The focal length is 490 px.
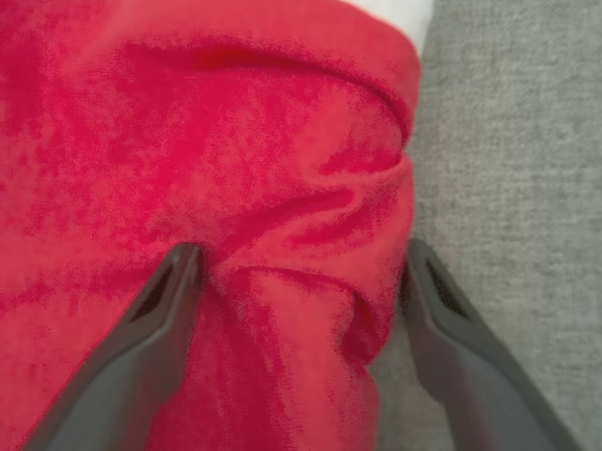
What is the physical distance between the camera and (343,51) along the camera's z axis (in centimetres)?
9.1

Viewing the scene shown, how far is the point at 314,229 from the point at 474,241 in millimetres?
32

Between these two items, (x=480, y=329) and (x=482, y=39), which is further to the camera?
(x=482, y=39)

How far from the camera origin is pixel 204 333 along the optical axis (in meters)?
0.100

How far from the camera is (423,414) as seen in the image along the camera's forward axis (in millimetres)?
91

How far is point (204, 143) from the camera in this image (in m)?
0.102

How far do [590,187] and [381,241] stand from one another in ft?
0.137

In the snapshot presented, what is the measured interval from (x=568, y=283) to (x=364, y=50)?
57mm

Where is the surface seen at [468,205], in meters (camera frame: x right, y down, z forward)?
(0.034, -0.004, 0.100)

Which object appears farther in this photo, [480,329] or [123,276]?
[123,276]

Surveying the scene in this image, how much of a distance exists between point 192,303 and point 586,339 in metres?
0.072

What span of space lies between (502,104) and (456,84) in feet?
0.035

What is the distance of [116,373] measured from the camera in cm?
7.4

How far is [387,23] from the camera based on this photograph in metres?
0.092

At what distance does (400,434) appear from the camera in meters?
0.091

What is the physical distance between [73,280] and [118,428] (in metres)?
0.048

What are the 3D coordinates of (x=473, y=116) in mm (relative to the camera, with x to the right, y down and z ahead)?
(37, -23, 105)

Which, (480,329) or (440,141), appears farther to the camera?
(440,141)

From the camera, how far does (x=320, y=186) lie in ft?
0.299

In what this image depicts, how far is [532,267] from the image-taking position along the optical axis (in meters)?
0.093

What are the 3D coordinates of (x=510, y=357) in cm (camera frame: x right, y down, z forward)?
(3.2, 2.0, 7.6)
